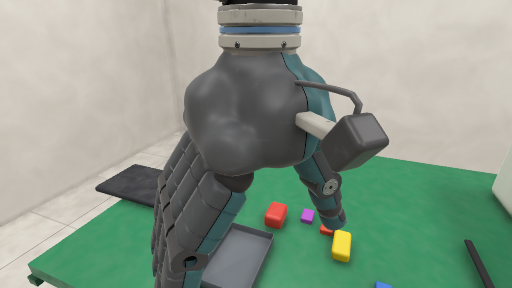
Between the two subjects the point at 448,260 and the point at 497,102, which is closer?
the point at 448,260

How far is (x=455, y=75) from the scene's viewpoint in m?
2.317

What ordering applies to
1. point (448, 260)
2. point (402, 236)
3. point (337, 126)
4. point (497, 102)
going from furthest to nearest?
1. point (497, 102)
2. point (402, 236)
3. point (448, 260)
4. point (337, 126)

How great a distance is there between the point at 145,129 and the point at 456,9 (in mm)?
3341

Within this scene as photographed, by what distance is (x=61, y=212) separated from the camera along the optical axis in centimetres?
207.4

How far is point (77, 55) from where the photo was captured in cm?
225.1

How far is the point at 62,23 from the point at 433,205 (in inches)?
111.03

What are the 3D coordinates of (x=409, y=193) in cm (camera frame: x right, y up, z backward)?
(62.0, -20.0, -102.9)

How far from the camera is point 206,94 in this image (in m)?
0.167

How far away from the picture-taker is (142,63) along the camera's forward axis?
2932 mm

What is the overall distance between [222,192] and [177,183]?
0.220 feet

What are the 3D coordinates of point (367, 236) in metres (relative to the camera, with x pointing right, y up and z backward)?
(0.357, -0.296, -0.815)

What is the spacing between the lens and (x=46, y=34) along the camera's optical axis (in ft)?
6.591

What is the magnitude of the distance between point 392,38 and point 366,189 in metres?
1.959

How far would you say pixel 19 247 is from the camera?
174.0 centimetres

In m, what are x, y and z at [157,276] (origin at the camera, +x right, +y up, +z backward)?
(-0.081, -0.109, -0.210)

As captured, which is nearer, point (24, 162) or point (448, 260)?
point (448, 260)

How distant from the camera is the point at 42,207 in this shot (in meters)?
2.133

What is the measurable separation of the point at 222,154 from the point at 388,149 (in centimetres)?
301.6

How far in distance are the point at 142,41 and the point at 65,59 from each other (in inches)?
35.82

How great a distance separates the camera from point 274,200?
3.240ft

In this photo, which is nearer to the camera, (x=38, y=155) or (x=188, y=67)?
(x=38, y=155)

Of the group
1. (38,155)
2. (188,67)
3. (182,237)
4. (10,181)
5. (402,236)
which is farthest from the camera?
(188,67)
